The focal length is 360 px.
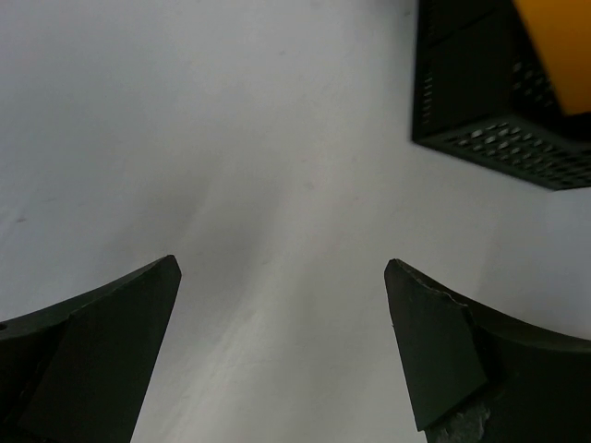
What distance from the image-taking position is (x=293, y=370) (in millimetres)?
264

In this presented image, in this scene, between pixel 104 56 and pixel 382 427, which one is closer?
pixel 104 56

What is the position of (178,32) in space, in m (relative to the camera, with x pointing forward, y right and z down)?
(0.231, -0.076, -0.125)

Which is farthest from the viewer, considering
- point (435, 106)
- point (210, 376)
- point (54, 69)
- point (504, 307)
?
point (504, 307)

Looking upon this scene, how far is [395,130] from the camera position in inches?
12.90

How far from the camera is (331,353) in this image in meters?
0.282

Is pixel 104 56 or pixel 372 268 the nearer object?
pixel 104 56

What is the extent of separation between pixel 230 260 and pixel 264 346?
0.066m

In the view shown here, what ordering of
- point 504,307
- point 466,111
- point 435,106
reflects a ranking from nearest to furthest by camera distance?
point 466,111 < point 435,106 < point 504,307

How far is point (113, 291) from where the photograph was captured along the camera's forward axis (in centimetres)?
10.3

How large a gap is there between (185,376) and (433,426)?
169 mm

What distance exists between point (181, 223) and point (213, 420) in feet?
0.423

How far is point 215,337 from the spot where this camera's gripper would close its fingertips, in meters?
0.112

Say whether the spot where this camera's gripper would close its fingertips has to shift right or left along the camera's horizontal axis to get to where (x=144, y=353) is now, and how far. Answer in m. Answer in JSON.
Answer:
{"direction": "left", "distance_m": 0.044}

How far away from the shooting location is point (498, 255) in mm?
404

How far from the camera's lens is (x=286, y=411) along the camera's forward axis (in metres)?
0.260

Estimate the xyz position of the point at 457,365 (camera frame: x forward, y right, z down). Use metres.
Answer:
(0.086, 0.039, 0.033)

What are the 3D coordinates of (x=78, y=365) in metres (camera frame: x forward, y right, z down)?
(0.083, -0.050, 0.032)

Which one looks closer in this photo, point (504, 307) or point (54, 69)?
point (54, 69)

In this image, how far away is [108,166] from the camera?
20.7cm

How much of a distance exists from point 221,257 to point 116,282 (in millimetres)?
128

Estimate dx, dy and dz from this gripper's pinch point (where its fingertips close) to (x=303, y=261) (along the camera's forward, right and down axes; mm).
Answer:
(123, 12, 9)

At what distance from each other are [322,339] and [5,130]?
23.8 cm

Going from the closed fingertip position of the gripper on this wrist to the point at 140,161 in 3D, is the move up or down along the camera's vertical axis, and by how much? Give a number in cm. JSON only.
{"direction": "up", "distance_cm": 5.6}

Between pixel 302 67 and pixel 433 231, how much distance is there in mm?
194

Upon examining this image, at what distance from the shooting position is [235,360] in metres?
0.242

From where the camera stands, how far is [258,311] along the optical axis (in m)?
0.252
